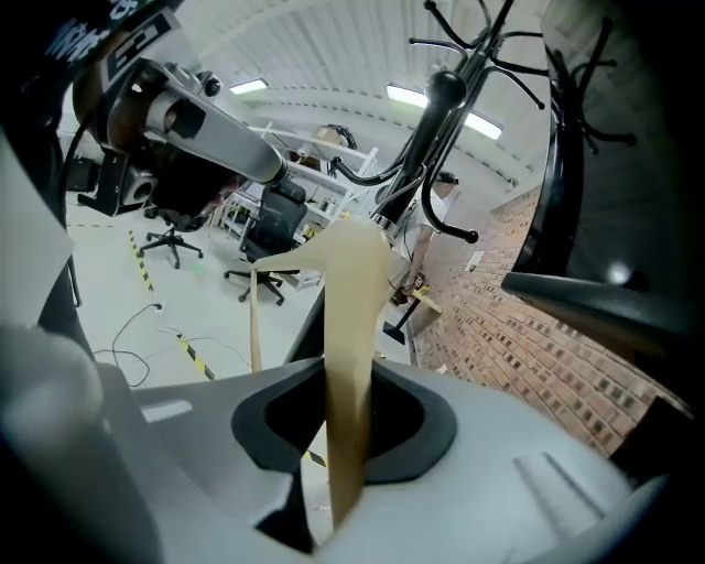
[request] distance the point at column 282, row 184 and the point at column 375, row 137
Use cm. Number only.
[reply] 167.0
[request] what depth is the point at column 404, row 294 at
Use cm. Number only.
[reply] 121.6
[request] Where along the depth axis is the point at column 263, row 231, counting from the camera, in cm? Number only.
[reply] 140.5
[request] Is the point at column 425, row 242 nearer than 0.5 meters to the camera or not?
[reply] No.
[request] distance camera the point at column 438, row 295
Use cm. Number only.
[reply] 212.4
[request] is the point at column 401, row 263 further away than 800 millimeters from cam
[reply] Yes.
